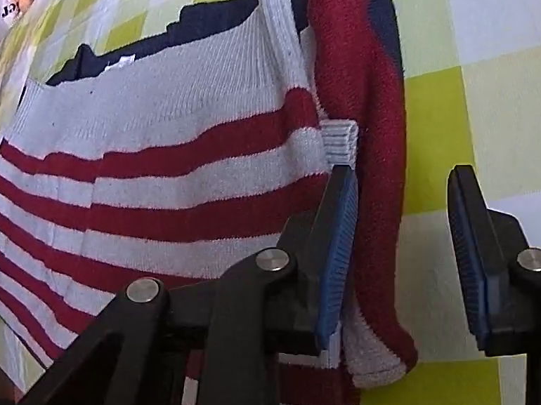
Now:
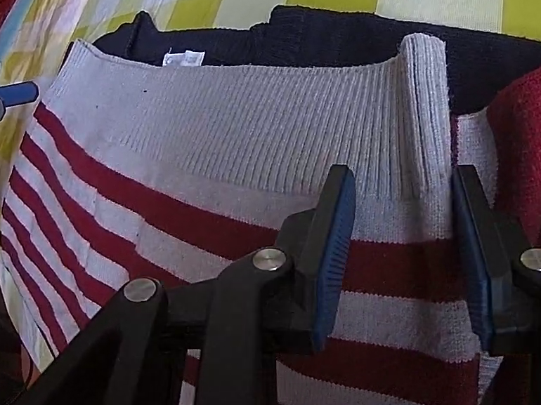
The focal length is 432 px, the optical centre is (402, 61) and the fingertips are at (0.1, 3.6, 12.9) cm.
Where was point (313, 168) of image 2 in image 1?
[214, 102]
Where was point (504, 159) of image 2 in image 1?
[322, 43]
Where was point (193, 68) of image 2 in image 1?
[127, 65]
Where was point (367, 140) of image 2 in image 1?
[247, 66]
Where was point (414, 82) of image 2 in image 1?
[269, 15]
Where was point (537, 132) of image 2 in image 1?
[339, 14]
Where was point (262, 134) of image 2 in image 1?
[178, 90]
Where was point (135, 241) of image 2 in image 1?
[90, 205]
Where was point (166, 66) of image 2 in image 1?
[106, 72]
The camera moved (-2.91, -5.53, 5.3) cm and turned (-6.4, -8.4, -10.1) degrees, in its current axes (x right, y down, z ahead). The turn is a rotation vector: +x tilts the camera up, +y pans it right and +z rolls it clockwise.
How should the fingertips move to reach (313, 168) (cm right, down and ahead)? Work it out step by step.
Match in image 1: (214, 102)
Lens distortion: significant, but it mostly cancels in the depth
Corrected for the turn = (214, 102) rotated by (6.4, 8.4, 10.1) degrees = (285, 26)
Parallax in y = 26 - 168 = -142 px
Pixels from centre = 26 - 61 = -35 px
Depth = (focal length * move down - pixels from centre * move ahead) / parallax = (432 * (-5.53) - (-35) * 5.3) / (-142) = (-2388.96 - (-185.5)) / (-142) = -2203.46 / (-142) = 15.5 cm
Right of the camera ~ -3.3 cm
Down from the camera ~ 4.0 cm
Offset = (right, down, depth) - fingertips = (-3.3, 4.0, 15.5) - (0.1, 3.6, 12.9) = (-3.4, 0.4, 2.6) cm
If I closed now, would that point be between the fingertips? no
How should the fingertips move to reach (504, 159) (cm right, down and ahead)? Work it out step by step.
Match in image 1: (322, 43)
Lens distortion: small
Corrected for the turn = (322, 43) rotated by (6.4, 8.4, 10.1) degrees = (394, -13)
Parallax in y = -13 - 159 = -172 px
Pixels from centre = -13 - 61 = -74 px
Depth = (focal length * move down - pixels from centre * move ahead) / parallax = (432 * (-5.53) - (-74) * 5.3) / (-172) = (-2388.96 - (-392.2)) / (-172) = -1996.76 / (-172) = 11.6 cm
Right of the camera ~ 2.9 cm
Down from the camera ~ 2.8 cm
Offset = (right, down, depth) - fingertips = (2.9, 2.8, 11.6) - (0.1, 3.6, 12.9) = (2.8, -0.8, -1.3) cm
If I closed now, would that point be between the fingertips? maybe
